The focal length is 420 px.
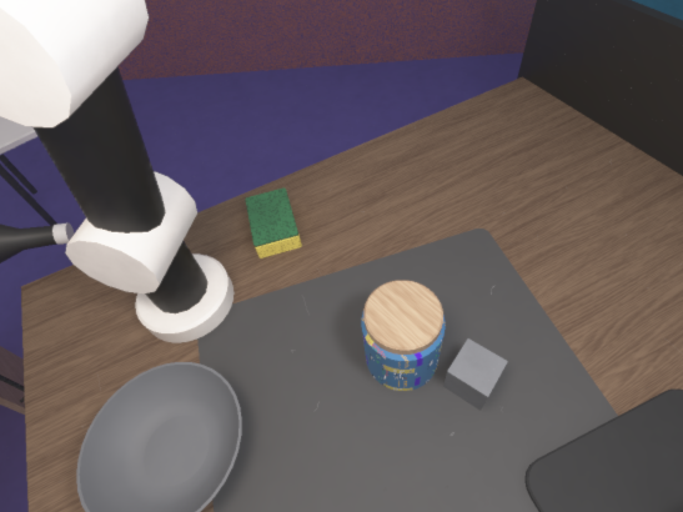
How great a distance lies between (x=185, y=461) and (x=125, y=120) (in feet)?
1.183

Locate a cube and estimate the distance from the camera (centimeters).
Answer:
(473, 374), 45.1 centimeters

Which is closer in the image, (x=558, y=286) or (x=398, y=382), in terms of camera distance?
(x=398, y=382)

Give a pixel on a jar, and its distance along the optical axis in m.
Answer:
[402, 334], 0.414 m

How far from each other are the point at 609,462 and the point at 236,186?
182.2 centimetres

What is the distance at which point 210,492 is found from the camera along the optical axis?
0.426m

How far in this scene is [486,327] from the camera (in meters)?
0.531

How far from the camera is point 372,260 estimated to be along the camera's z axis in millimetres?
612

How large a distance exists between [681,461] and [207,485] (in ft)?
1.569

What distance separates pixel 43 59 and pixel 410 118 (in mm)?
2093

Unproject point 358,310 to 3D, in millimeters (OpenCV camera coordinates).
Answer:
(24, 73, 564)

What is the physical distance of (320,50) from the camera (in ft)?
8.143

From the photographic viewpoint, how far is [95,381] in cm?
54.2

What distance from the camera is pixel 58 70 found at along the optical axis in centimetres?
24.6

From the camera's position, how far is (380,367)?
0.456 m

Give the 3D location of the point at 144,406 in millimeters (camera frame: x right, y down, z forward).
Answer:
(-231, 176, 498)

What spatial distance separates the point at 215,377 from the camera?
0.486 meters

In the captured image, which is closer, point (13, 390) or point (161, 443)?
point (161, 443)

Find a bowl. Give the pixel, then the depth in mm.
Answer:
[159, 451], 479 mm

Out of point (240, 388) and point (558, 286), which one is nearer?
point (240, 388)

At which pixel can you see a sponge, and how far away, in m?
[272,222], 0.628 m
